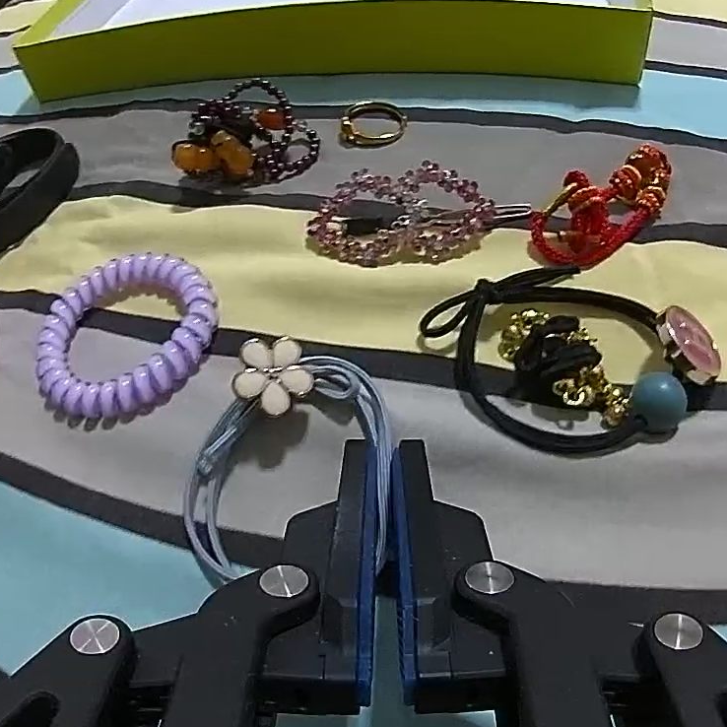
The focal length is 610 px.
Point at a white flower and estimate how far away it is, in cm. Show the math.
Location: (274, 377)
Edge pixels: (235, 376), (311, 376)
Span in the image = 311 - 235 = 76 px
Real span ~ 1.7 cm
Distance from the camera = focal length * real span / span in the image = 610 * 1.7 / 76 = 13.6 cm
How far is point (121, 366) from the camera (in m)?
0.150
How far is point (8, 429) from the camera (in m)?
0.140
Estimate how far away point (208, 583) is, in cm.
11.3
